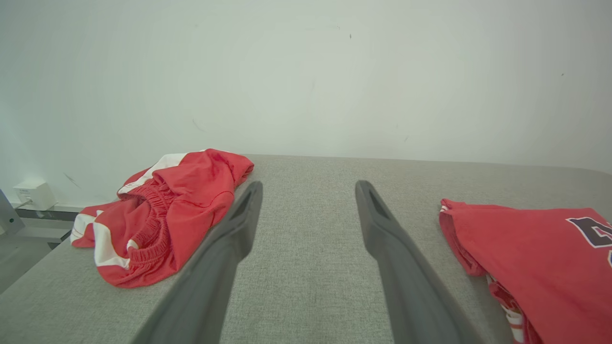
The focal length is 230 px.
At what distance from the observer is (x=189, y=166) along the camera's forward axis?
35.9cm

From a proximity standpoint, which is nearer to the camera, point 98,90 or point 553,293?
point 553,293

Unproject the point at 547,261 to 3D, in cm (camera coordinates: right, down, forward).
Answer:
(24.0, 8.0, 21.9)

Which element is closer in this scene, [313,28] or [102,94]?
[313,28]

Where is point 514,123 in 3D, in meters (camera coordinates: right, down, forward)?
(0.570, -0.161, 0.616)

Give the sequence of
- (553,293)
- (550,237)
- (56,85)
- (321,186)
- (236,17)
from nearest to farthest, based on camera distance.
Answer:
(553,293)
(550,237)
(321,186)
(236,17)
(56,85)

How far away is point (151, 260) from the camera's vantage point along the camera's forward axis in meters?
0.221

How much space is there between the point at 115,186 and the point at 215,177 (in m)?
0.610

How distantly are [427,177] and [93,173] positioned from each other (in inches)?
37.07

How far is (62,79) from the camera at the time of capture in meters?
0.580

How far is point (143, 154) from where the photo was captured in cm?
67.3

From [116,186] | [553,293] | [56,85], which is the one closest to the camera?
[553,293]

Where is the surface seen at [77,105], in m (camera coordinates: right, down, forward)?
(-0.645, -0.214, 0.611)

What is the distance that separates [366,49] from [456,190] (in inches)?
15.37

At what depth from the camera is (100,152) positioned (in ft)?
2.203

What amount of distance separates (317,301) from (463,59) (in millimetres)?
652

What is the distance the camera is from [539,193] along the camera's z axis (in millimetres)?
371

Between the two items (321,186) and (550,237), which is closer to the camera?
(550,237)

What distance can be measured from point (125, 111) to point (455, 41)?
87.1 cm

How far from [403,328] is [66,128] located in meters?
0.959

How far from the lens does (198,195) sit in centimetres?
30.7

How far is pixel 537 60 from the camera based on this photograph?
0.546 m

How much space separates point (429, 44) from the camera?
540 mm
